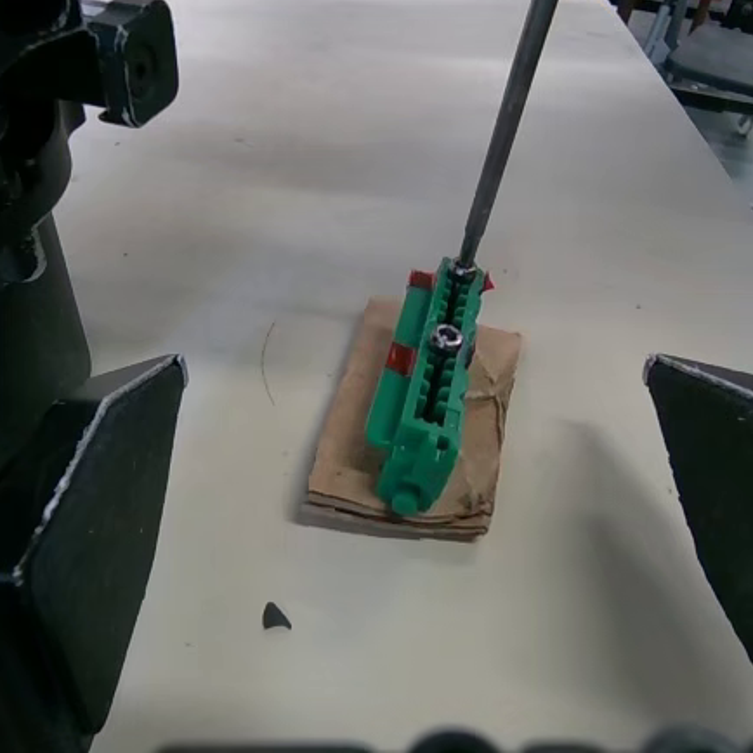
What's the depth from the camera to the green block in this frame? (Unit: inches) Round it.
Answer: Roughly 4 inches.
